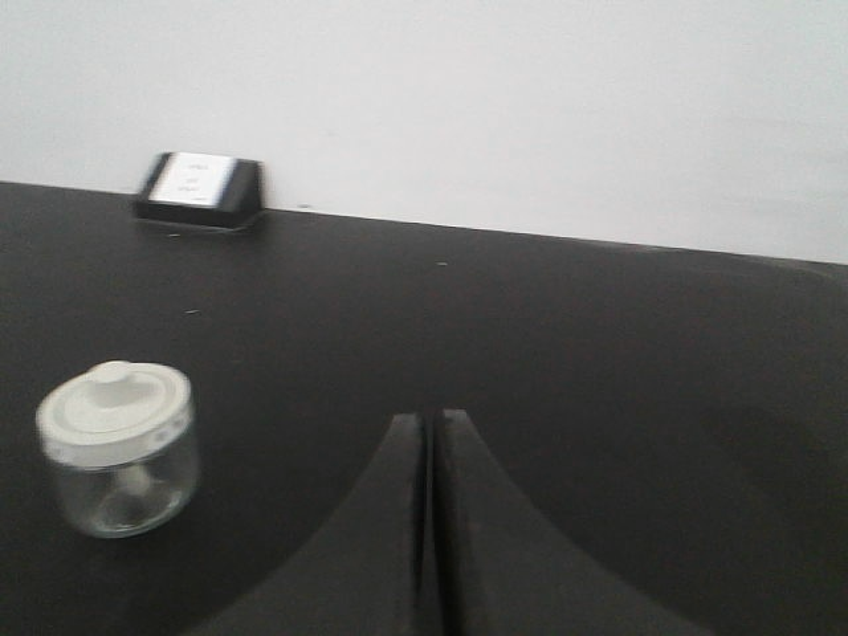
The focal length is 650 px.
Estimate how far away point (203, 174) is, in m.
0.884
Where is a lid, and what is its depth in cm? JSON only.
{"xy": [122, 411], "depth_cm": 38.3}
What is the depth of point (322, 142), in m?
0.879
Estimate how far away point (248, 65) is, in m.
0.849
